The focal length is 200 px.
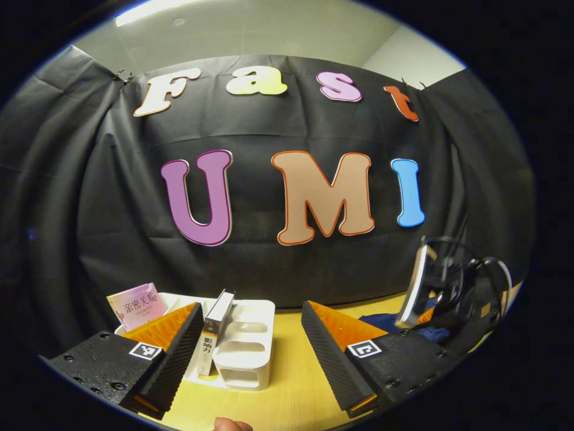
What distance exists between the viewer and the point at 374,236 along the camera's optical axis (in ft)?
1.993

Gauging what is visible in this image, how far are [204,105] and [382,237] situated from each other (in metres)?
0.841

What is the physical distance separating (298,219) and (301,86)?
0.576 meters

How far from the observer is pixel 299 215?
0.568 meters

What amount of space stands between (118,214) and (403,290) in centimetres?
118.2

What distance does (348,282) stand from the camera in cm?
61.5

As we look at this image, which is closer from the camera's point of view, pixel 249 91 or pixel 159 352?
pixel 159 352

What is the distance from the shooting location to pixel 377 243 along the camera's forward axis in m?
0.611

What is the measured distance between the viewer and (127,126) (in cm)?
48.6

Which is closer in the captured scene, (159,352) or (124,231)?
(159,352)

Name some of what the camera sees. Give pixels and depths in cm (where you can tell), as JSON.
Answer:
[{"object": "yellow table", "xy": [287, 382]}, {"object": "white bookshelf rack", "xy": [243, 354], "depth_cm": 26.8}, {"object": "pink book", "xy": [138, 307], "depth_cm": 30.0}, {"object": "pale book", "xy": [211, 335]}, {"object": "blue bag", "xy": [386, 324]}]

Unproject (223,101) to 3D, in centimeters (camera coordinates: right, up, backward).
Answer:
(-21.0, 47.9, -55.8)

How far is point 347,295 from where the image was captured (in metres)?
0.625

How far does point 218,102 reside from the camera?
556 millimetres

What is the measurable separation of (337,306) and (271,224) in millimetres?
448

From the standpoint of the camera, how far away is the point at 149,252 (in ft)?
1.738

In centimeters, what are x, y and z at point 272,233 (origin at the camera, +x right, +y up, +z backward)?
(-4.1, -6.0, -57.0)
